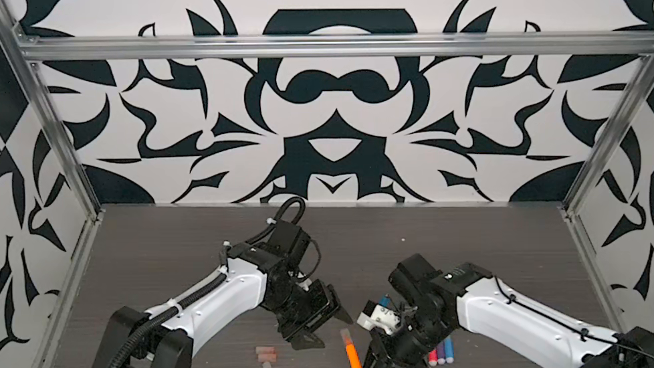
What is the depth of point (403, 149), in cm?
115.9
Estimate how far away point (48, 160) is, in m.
1.10
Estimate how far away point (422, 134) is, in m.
1.13
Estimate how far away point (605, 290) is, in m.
1.14
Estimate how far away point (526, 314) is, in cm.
57.2
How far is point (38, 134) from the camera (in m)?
1.06
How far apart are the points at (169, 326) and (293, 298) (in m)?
0.28
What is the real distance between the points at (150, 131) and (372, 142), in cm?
49.3
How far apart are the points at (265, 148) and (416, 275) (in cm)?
55.8
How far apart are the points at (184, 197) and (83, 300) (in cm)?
34.5
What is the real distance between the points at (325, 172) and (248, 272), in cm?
60.1
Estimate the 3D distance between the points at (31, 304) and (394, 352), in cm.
74.3
